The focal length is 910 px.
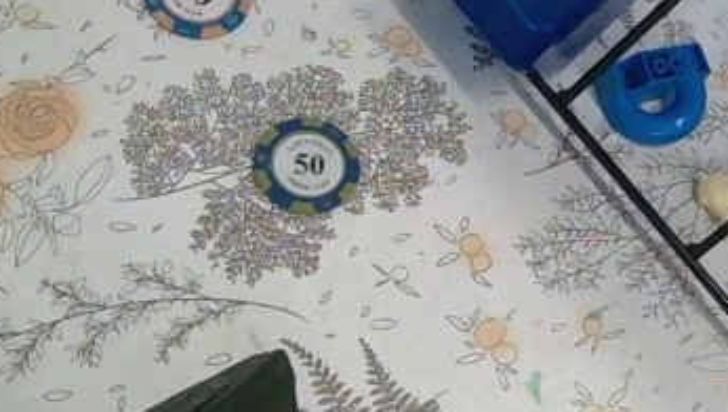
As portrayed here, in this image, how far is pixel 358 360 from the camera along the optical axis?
13.35 inches

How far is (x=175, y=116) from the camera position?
36.6cm

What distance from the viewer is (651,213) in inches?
14.22

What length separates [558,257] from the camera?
1.195 ft

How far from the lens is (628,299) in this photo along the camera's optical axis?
1.184ft

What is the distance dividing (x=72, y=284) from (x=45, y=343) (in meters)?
0.02

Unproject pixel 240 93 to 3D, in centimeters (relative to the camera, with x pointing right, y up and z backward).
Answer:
(-4.5, 4.3, -37.3)

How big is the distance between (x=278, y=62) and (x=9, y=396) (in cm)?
15.6

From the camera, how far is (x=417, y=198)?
0.37m

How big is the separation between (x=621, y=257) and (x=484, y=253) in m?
0.06

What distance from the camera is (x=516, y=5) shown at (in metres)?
0.35

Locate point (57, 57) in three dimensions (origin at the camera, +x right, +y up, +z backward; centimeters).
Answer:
(-10.9, 5.4, -36.9)

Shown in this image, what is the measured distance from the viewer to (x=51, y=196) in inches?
13.75

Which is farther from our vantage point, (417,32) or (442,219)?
(417,32)

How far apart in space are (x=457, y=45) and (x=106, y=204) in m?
0.15

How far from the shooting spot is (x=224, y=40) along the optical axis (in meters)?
0.38

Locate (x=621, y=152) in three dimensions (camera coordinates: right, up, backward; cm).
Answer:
(11.3, 2.4, -38.8)

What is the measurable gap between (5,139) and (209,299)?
0.299 feet

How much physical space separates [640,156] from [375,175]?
11.8 centimetres
